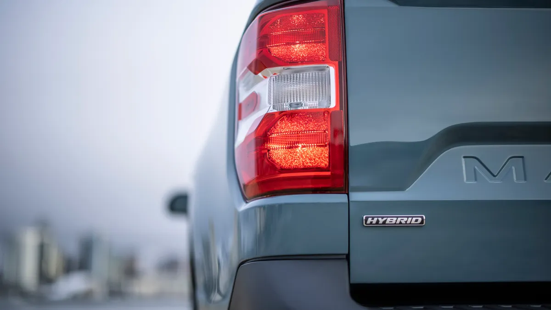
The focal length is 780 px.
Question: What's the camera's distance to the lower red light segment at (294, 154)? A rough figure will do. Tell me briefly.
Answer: Looks like 1.4 m.

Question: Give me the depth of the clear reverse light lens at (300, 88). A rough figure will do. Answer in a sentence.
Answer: The depth is 1.4 m.

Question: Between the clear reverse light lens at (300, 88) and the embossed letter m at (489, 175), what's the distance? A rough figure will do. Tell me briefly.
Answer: Straight line: 0.4 m.

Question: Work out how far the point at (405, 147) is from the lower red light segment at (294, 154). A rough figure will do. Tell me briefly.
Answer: Around 0.2 m.

